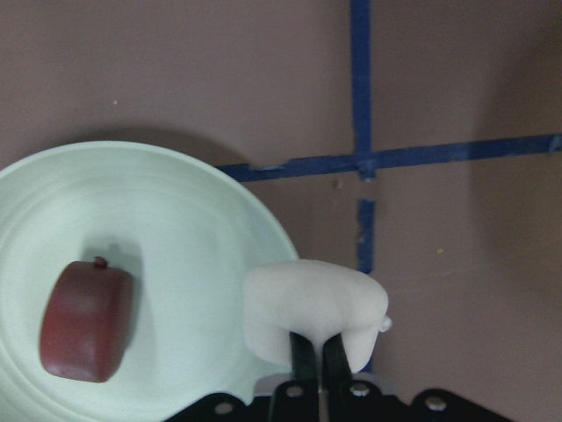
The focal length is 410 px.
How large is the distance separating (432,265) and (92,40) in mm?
220

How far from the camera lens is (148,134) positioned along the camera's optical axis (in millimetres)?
213

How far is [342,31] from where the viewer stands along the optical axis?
0.668 ft

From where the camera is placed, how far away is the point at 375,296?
163 millimetres

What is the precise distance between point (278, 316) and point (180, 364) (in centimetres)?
12.1

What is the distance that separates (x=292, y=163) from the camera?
221mm

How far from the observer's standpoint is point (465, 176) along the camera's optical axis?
228mm

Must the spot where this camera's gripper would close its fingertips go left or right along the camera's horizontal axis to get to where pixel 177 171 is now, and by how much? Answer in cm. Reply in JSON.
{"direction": "left", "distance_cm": 6.5}

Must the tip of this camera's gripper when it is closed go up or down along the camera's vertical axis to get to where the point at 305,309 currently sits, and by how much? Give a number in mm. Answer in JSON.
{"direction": "up", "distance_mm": 21}

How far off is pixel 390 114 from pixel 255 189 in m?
0.083

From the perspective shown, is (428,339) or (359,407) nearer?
(359,407)

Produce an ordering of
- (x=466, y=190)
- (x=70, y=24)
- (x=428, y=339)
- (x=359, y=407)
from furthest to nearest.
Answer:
(x=428, y=339)
(x=466, y=190)
(x=70, y=24)
(x=359, y=407)

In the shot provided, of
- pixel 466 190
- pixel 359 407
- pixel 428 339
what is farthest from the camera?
pixel 428 339

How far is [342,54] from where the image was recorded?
207 mm

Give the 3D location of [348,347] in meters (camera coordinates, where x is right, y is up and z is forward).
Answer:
(0.024, -0.050, 0.151)

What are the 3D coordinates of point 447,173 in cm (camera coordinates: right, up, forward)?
(9.1, 2.2, 22.7)

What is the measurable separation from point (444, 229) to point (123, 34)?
0.201 metres

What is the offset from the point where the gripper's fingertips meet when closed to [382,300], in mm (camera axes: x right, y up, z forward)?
(27, 22, 4)

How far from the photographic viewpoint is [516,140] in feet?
0.734

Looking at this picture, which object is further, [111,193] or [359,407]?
[111,193]

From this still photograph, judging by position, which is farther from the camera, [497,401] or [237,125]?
[497,401]

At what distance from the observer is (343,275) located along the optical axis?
0.548 feet

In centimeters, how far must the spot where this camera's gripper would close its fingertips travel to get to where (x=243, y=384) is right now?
10.2

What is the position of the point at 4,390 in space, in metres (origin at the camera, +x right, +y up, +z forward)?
(-0.160, -0.103, 0.233)

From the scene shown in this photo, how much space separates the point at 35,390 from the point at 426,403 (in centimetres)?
23.4

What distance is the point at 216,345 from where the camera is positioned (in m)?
0.242

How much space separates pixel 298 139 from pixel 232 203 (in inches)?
1.94
